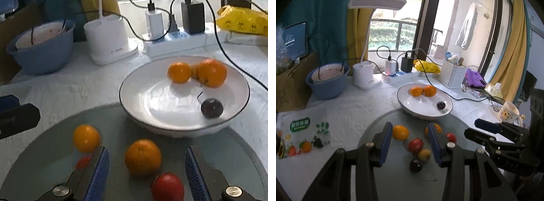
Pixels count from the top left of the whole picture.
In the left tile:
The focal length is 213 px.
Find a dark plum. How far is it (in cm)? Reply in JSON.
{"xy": [211, 107], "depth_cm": 24.2}
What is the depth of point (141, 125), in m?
0.242
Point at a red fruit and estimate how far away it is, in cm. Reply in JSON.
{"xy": [167, 190], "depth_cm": 17.4}
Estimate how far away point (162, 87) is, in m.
0.328
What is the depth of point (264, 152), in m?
0.211
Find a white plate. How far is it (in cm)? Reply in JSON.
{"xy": [135, 97], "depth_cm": 30.3}
